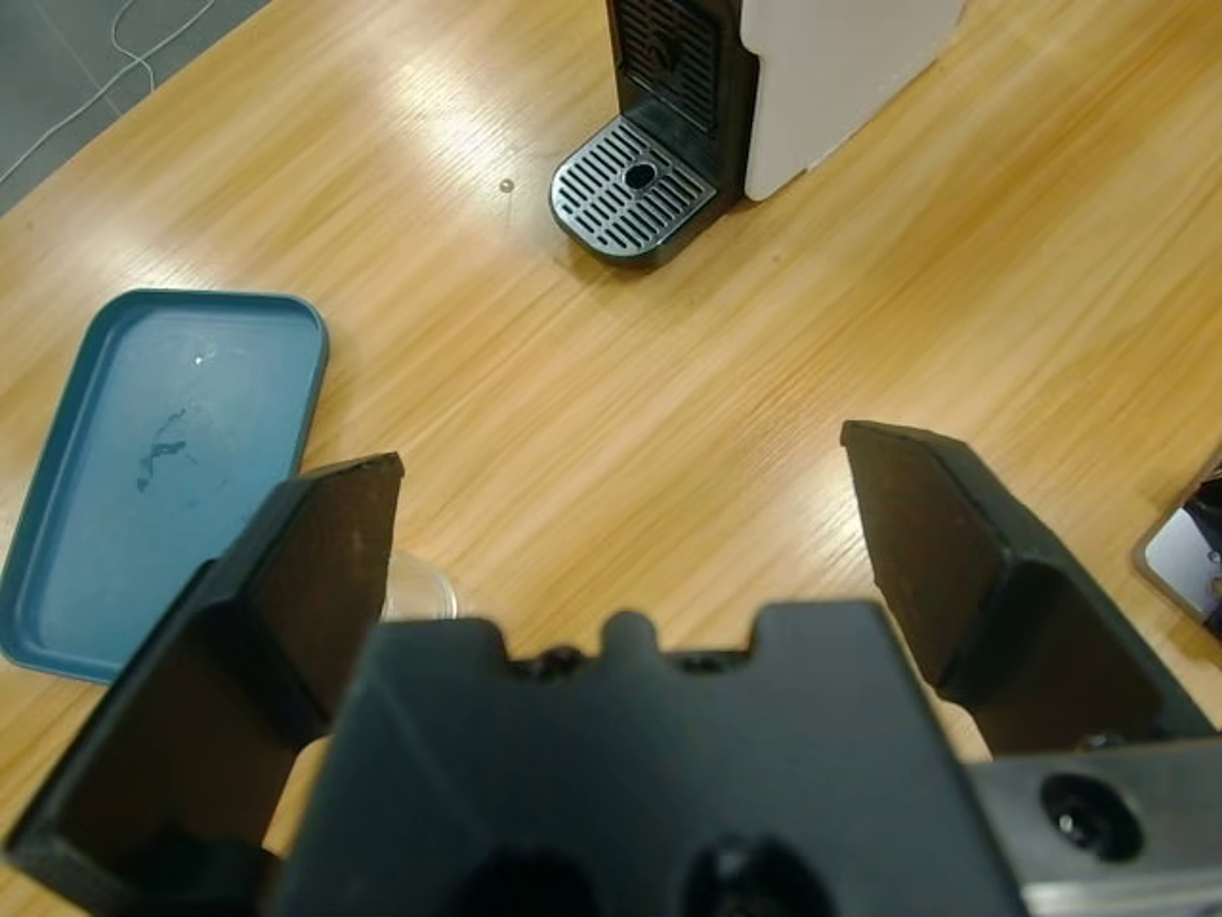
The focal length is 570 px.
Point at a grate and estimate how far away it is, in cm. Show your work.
Pixel: (625, 191)
Edges: (579, 238), (666, 151)
Span in pixels = √((666 - 579)² + (238 - 151)²) = 123 px
Actual span ≈ 7.4 cm
Distance from the camera = focal length · actual span / span in pixels = 570 · 7.4 / 123 = 34.3 cm
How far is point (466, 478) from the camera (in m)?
0.323
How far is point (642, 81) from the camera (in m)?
0.306
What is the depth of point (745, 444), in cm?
31.2
